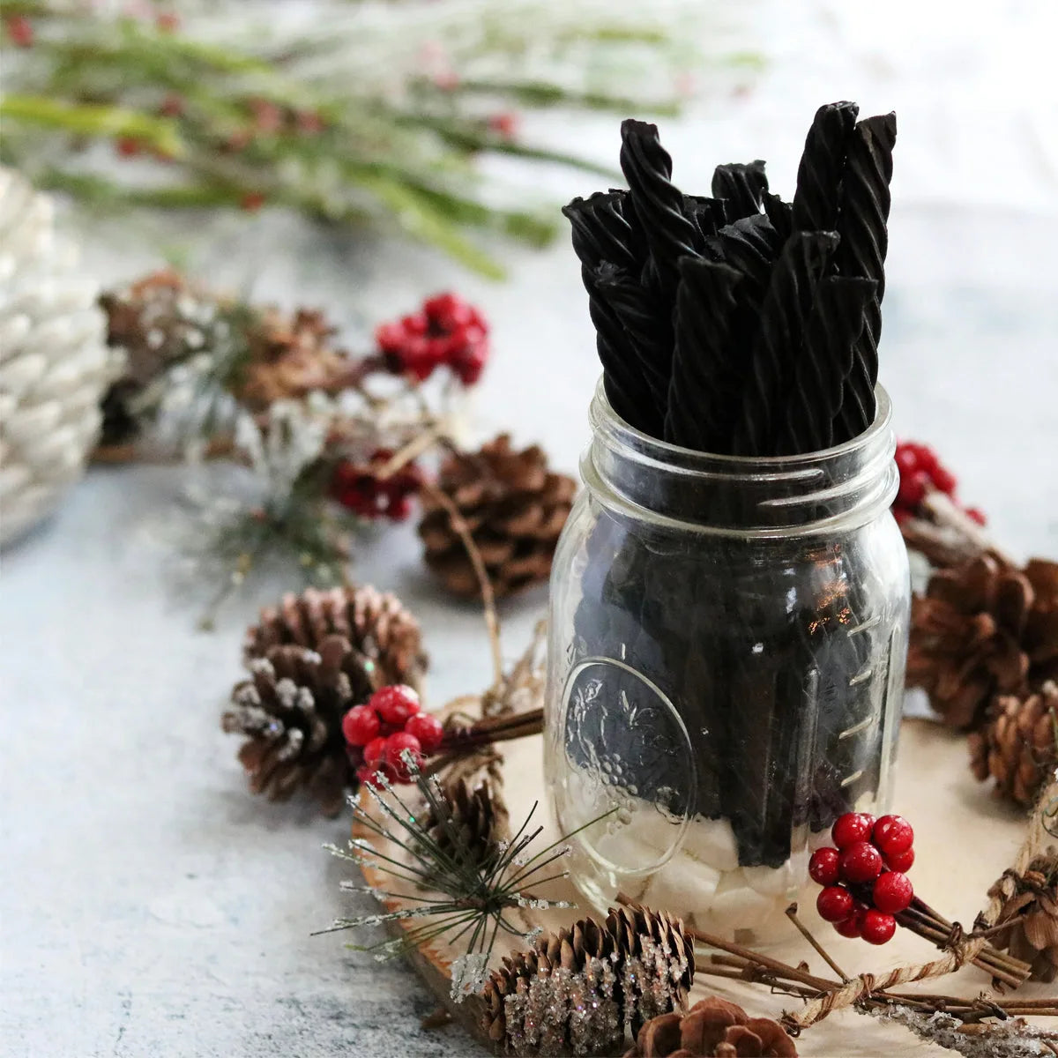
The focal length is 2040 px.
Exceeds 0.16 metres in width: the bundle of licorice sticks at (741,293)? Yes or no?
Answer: no
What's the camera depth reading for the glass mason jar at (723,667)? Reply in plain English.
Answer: Relative to the camera, the glass mason jar at (723,667) sits at a depth of 0.468 metres.
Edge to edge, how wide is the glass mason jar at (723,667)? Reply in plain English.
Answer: The width of the glass mason jar at (723,667) is 0.084 metres.
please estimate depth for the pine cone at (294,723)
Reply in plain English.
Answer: The image puts the pine cone at (294,723) at a depth of 0.574 metres.
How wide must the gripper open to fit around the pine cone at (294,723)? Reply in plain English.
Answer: The breadth of the pine cone at (294,723) is about 0.043 metres.
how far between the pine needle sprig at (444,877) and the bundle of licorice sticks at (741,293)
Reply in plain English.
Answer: The straight-line distance between the pine needle sprig at (444,877) and the bundle of licorice sticks at (741,293) is 0.167 metres.
